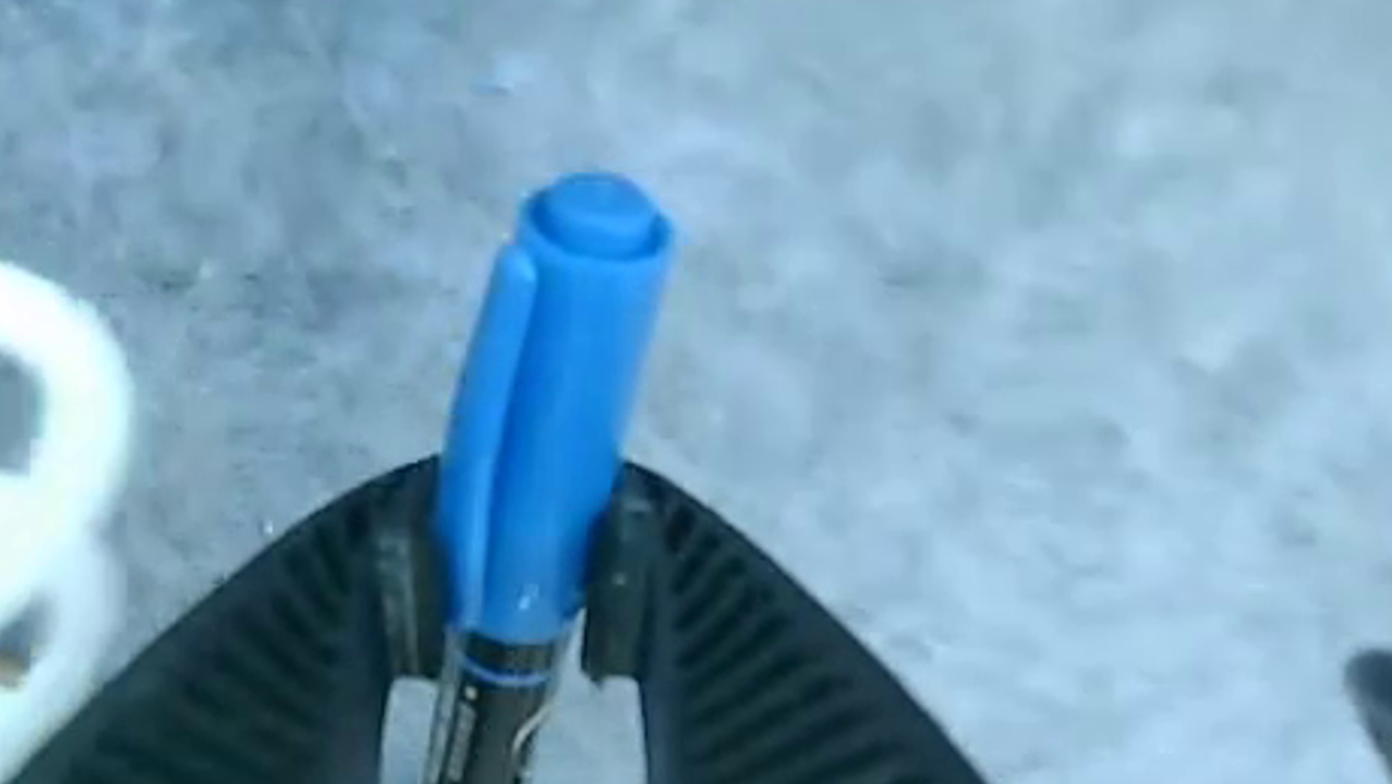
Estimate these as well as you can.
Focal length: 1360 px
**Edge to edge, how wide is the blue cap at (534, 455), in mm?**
15 millimeters

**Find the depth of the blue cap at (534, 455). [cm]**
11.6 centimeters

